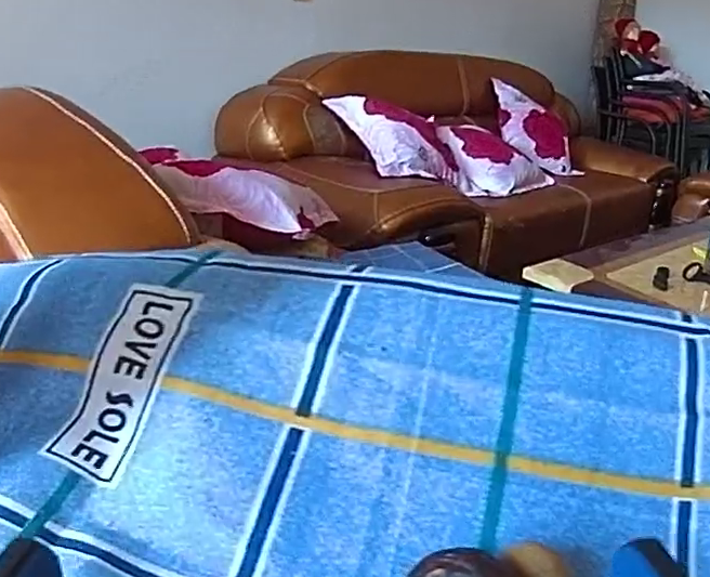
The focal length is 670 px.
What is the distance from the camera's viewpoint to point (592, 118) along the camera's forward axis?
12.975 feet

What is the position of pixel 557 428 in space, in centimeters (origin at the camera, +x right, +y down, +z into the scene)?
(8.0, 5.4, 24.9)

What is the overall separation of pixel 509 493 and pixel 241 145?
7.330 ft

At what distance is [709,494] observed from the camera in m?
0.227

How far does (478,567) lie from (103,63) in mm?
2260

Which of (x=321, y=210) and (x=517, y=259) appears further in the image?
(x=517, y=259)

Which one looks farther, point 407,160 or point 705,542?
point 407,160

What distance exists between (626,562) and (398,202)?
6.051 ft

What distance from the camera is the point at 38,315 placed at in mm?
292

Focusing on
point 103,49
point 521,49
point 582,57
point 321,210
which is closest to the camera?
point 321,210

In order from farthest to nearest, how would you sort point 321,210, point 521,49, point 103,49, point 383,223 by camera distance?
point 521,49
point 103,49
point 383,223
point 321,210

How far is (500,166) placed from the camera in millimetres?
2397

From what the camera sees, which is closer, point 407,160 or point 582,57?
point 407,160

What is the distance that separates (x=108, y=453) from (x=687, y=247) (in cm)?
187.2

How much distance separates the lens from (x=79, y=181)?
3.056 ft

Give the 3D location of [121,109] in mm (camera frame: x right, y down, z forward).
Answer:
(-807, -639, 2169)

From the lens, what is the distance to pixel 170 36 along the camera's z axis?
220.4cm

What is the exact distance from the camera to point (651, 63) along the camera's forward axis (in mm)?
3510

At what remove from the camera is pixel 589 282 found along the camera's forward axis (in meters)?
1.434

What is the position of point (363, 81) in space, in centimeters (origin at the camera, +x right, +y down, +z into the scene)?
(3.5, -81.7, 253.0)

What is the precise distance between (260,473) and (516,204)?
7.178 feet

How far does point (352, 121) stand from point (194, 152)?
2.028 feet

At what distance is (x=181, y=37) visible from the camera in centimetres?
223.2
